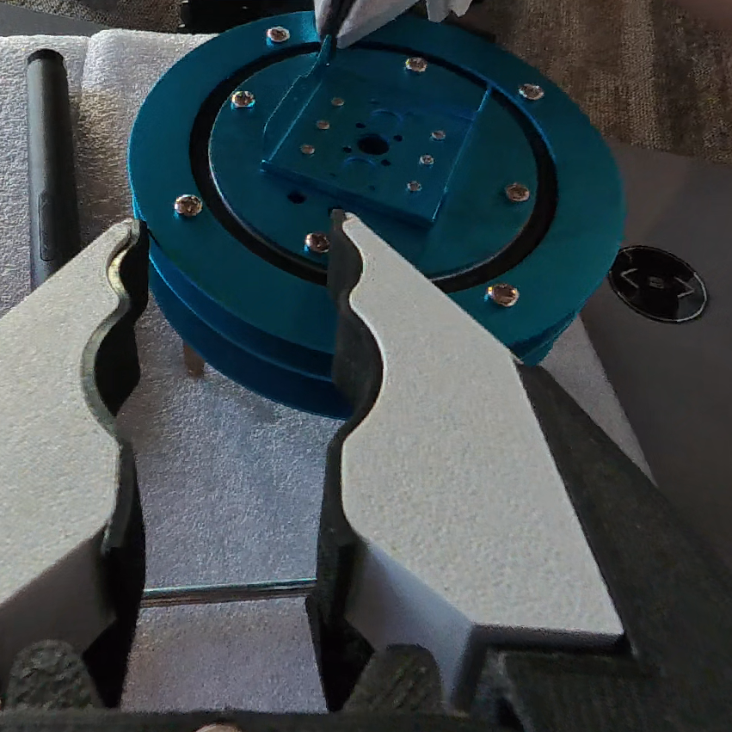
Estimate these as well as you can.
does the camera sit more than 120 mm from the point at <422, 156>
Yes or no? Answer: yes
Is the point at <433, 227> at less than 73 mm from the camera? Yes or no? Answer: no
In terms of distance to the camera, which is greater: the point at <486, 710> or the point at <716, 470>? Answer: the point at <716, 470>
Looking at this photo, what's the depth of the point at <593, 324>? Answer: 256 mm
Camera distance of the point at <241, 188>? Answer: 156 mm
